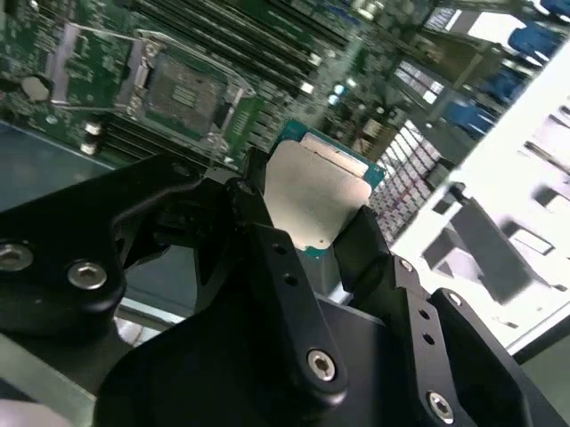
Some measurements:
Report the depth value at the surface at (73, 192). Reply in plain English.
Answer: It's about 78 millimetres away.
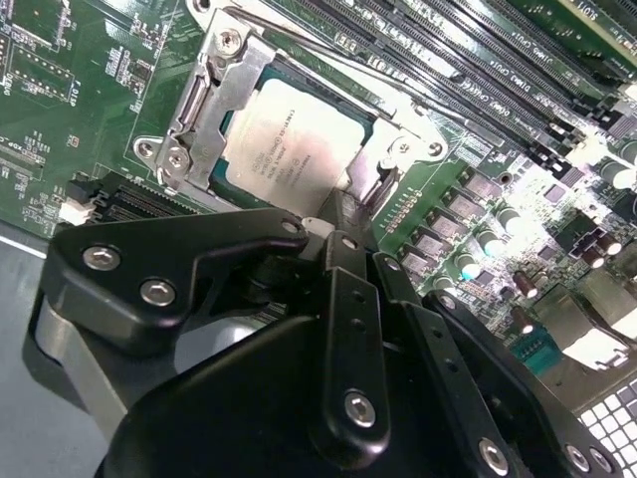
Report the depth value at the surface at (524, 45). Reply in plain English.
Answer: It's about 130 millimetres away.
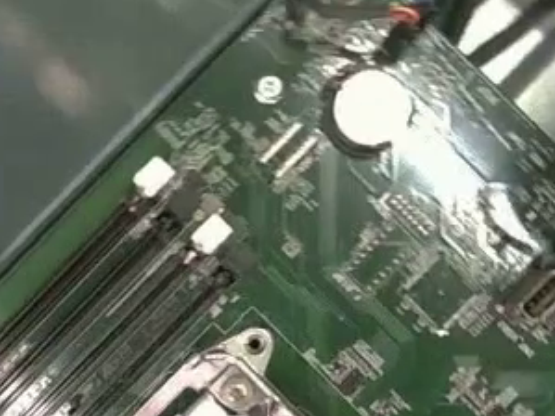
Report the depth value at the surface at (108, 56). Reply in plain English.
Answer: It's about 149 millimetres away.
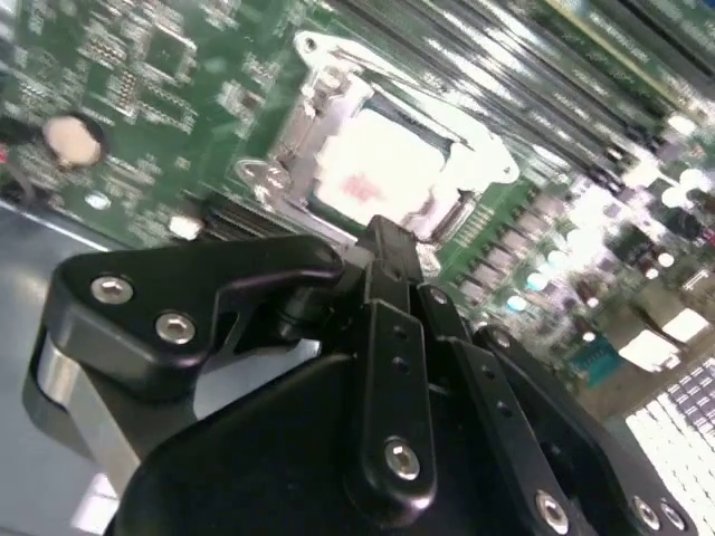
Report the depth value at the surface at (209, 202). Reply in plain English.
Answer: It's about 187 millimetres away.
